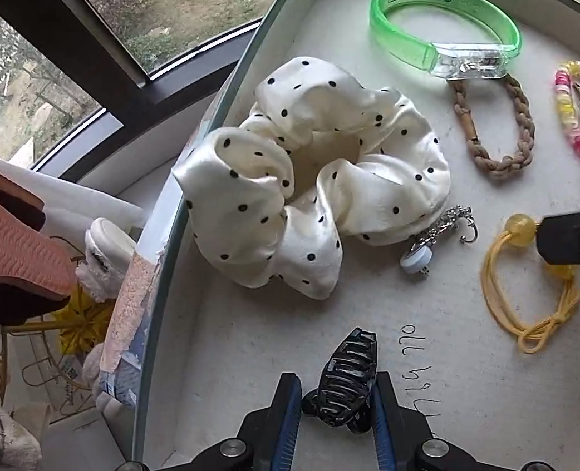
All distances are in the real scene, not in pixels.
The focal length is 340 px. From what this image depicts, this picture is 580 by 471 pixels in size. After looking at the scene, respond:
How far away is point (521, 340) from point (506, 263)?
1.31 inches

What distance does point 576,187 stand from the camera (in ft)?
0.41

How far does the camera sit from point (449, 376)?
11.6 centimetres

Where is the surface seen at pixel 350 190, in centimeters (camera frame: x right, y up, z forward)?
(1.9, 1.5, 10.7)

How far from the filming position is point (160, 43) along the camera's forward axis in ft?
3.85

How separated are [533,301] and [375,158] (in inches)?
3.53

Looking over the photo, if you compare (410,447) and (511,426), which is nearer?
(410,447)

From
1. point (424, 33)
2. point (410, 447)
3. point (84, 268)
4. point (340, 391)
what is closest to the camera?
point (410, 447)

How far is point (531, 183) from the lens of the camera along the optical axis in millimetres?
127

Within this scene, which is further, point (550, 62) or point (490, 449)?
point (550, 62)

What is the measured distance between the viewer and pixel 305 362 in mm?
124

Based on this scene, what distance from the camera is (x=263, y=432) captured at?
0.08m

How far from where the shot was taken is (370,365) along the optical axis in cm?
11.2

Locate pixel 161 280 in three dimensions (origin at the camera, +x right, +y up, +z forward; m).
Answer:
(-0.042, -0.013, 0.106)

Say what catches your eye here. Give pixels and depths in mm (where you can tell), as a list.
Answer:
- polka-dot scrunchie (315,175): 121 mm
- green bracelet (443,26)
- yellow hair tie (522,298)
- small charm (417,261): 116 mm

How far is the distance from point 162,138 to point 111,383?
2.216ft

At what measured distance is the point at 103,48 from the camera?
43.9cm

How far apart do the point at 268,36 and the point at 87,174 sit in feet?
2.36
